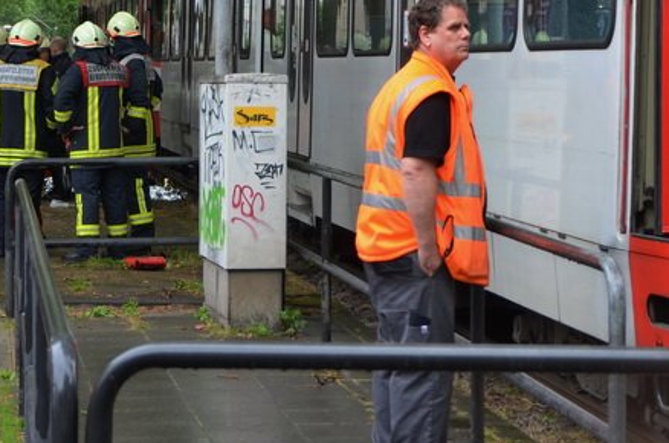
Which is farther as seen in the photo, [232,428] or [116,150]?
[116,150]

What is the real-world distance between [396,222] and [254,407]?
7.56 ft

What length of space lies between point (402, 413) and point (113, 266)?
7730mm

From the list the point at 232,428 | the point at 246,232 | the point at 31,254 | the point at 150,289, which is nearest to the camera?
the point at 31,254

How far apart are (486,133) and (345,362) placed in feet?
19.5

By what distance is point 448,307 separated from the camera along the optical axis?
6946mm

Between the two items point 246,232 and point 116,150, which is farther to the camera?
point 116,150

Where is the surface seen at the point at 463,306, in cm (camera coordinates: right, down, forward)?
(79, 52, 1257)

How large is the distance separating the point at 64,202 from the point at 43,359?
14.9m

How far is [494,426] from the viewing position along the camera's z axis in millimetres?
8766

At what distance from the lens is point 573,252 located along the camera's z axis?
6528 mm

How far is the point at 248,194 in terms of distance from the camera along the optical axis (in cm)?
1134

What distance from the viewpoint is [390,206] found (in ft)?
22.8

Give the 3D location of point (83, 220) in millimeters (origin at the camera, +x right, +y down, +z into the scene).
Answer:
(-1731, -7, 14235)

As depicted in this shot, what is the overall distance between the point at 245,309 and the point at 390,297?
4.43 m

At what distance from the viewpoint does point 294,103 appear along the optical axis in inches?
617

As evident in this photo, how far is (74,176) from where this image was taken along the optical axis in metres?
14.3

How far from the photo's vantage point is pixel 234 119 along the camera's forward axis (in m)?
11.4

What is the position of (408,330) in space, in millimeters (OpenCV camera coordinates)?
(252, 370, 6981)

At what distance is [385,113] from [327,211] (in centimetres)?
406

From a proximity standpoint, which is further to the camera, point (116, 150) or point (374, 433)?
point (116, 150)

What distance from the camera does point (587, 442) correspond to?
8481 mm

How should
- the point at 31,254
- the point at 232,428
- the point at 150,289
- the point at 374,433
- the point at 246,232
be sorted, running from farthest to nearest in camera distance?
the point at 150,289 → the point at 246,232 → the point at 232,428 → the point at 374,433 → the point at 31,254
